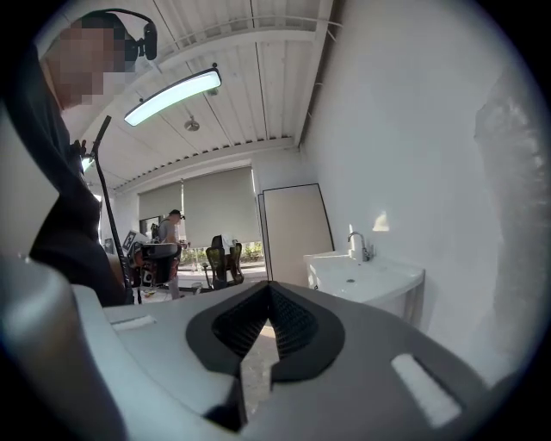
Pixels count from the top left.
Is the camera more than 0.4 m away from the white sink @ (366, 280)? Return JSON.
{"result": true}
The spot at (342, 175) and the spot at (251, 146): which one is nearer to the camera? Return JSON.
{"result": "spot at (342, 175)"}
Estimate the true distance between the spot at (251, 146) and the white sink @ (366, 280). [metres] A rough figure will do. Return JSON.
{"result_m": 2.8}
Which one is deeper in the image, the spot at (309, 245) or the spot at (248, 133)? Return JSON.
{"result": "spot at (248, 133)"}
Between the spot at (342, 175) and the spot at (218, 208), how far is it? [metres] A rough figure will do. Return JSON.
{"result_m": 2.4}
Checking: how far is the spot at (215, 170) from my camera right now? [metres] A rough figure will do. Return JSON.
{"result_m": 2.7}
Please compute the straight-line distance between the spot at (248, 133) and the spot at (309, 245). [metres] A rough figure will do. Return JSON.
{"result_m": 2.3}
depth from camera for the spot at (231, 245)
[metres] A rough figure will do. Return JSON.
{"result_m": 1.7}
